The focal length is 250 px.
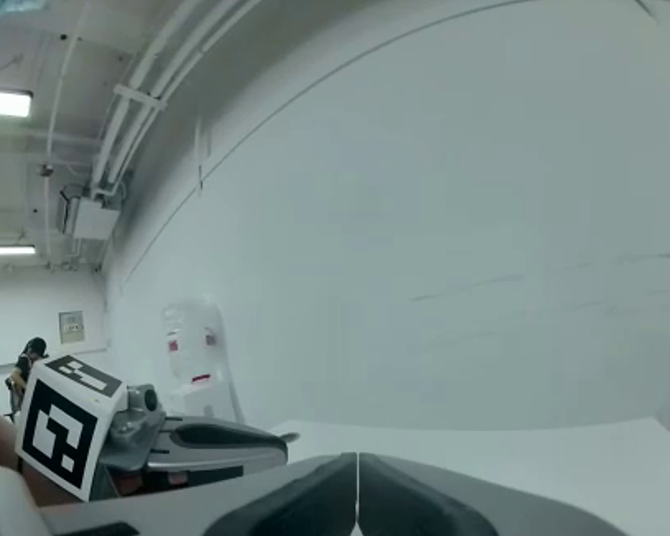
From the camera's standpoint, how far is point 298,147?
1.09m

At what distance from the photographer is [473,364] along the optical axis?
0.60 meters

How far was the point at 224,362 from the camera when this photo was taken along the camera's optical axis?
1.27m

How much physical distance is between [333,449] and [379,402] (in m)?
0.36

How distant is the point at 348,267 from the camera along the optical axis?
2.872ft

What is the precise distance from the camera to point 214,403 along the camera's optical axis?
43.90 inches

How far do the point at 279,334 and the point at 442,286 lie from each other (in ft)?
2.29

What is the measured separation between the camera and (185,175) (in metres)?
1.77

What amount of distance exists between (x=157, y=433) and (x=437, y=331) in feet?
2.27

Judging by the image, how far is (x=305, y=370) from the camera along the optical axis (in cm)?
93.8

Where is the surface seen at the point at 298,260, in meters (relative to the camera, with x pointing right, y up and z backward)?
(-0.144, 0.031, -1.011)

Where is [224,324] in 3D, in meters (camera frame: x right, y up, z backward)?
(-0.603, -0.286, -1.287)

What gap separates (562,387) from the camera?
0.45 m

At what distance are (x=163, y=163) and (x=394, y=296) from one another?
95.96 inches

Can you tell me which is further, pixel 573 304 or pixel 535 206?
pixel 535 206

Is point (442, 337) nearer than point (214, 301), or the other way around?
point (442, 337)

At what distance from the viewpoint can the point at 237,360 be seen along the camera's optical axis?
3.943ft

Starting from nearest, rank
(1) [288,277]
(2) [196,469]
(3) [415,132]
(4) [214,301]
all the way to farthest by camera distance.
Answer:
(2) [196,469], (3) [415,132], (1) [288,277], (4) [214,301]

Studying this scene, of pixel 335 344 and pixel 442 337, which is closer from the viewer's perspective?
pixel 442 337

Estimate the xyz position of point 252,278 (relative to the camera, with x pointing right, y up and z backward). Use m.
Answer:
(-0.387, -0.042, -1.170)

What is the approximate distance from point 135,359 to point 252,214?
8.448ft

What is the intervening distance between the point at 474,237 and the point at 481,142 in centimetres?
30.4

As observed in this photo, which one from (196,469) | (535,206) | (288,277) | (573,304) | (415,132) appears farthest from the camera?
(288,277)
